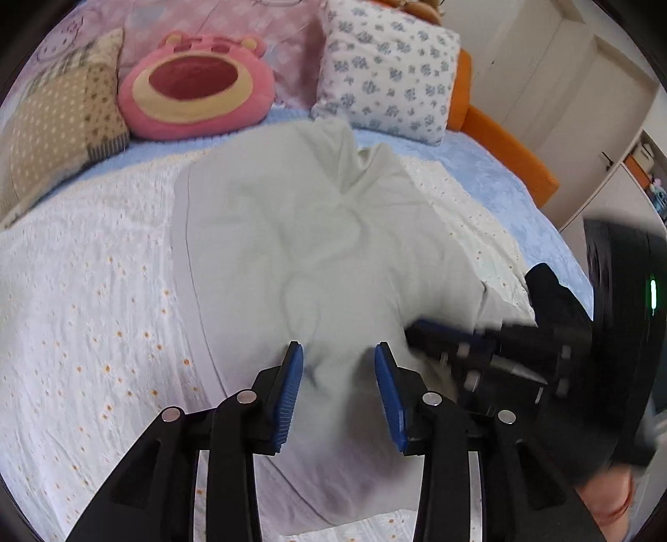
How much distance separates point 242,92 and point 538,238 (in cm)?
71.7

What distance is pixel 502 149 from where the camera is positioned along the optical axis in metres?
0.682

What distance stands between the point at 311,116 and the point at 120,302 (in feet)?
1.954

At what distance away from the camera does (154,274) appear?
0.647ft

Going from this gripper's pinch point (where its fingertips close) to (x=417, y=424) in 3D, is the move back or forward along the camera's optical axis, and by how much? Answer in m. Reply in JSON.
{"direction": "back", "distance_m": 0.060}

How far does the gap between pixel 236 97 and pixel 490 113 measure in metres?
1.870

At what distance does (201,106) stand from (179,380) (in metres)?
0.456

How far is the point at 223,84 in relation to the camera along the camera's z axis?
0.332m

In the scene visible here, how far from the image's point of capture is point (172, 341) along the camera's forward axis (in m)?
0.176

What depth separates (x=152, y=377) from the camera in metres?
0.156

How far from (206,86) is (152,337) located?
1.459ft

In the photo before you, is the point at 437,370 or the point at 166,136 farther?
the point at 166,136

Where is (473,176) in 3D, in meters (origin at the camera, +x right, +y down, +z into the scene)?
(0.382, -0.309, 0.591)

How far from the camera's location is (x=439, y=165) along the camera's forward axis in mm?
552

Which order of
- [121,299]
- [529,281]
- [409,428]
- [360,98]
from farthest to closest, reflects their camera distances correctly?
[360,98], [529,281], [121,299], [409,428]

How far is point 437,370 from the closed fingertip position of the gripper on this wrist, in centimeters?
6.9

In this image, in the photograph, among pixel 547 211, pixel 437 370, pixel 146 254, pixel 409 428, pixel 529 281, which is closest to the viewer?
pixel 409 428

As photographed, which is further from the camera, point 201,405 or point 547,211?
point 547,211

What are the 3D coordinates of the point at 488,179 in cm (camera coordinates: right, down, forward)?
(44.2, -31.3, 60.1)

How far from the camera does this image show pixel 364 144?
1.703 feet

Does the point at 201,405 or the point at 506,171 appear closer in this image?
the point at 201,405

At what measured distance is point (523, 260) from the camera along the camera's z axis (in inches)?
15.35

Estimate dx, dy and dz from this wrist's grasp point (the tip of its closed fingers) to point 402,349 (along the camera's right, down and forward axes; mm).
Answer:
(43, 4, 28)

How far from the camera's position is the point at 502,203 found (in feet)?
1.724

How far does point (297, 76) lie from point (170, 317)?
70.2 cm

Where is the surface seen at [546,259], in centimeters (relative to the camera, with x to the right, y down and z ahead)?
(47.1, -6.5, 42.9)

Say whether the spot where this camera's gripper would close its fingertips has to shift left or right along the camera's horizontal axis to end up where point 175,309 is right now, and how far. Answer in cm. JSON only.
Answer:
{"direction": "left", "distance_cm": 13.7}
